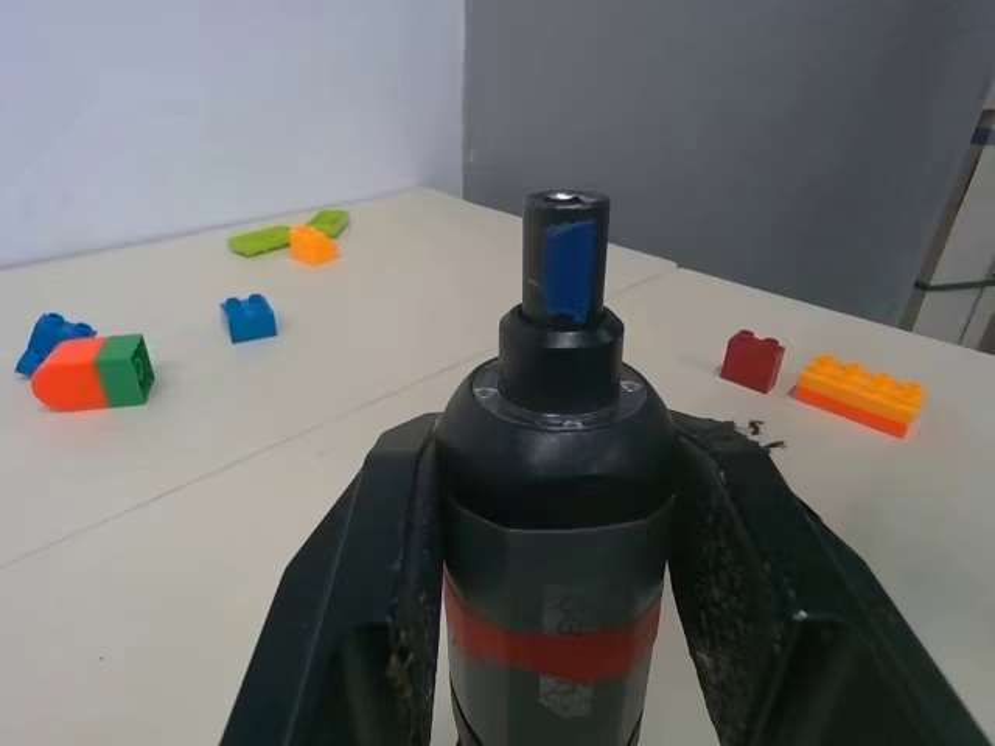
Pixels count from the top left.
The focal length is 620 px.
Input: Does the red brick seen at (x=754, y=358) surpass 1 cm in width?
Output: yes
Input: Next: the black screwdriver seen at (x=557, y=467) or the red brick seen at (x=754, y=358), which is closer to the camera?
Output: the black screwdriver
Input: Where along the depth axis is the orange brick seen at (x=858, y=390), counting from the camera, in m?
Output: ~0.346 m
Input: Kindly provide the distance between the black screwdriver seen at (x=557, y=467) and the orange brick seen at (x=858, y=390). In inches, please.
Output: ~13.3 in
